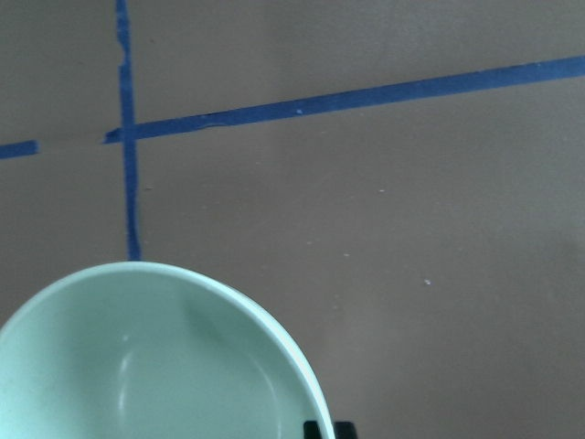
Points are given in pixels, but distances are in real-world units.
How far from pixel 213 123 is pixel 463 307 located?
178 mm

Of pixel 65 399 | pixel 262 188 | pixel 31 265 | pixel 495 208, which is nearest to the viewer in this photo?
pixel 65 399

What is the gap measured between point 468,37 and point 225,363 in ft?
0.688

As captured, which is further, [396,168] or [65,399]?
[396,168]

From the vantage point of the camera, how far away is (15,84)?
0.298m

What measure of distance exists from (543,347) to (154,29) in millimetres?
291

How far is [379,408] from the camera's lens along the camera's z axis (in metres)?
0.226

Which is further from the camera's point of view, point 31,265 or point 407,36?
point 31,265

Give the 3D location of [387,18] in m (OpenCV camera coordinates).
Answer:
(0.052, -0.112, 0.237)

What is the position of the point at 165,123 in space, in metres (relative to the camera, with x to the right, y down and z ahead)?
(-0.081, -0.060, 0.268)

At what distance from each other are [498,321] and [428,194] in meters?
0.074

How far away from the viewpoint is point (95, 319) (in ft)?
0.617

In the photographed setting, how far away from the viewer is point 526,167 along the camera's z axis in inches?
8.55

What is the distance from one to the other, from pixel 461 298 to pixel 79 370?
0.620ft

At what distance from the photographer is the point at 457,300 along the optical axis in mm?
222

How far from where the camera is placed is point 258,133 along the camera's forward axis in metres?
0.253

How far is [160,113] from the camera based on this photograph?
0.884ft

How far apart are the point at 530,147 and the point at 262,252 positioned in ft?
0.506

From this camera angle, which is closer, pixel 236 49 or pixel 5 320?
pixel 236 49

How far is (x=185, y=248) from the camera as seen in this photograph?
0.859 ft

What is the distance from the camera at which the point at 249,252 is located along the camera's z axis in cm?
25.1

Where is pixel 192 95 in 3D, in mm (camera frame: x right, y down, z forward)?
(-63, -77, 264)

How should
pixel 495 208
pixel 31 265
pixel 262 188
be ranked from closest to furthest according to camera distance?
pixel 495 208
pixel 262 188
pixel 31 265
